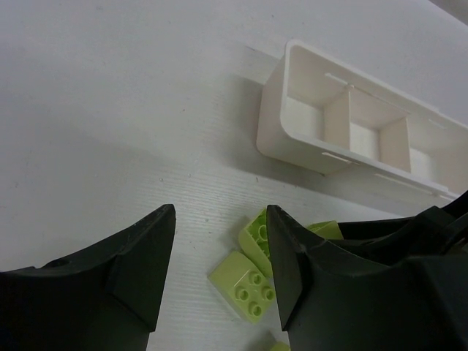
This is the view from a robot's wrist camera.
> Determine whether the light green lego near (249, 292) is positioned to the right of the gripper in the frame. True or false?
True.
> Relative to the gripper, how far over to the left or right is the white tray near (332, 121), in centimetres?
Right: 11.0 centimetres.
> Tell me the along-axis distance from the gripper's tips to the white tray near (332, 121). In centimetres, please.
Approximately 16.0 centimetres.
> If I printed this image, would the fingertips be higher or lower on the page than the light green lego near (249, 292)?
Higher.
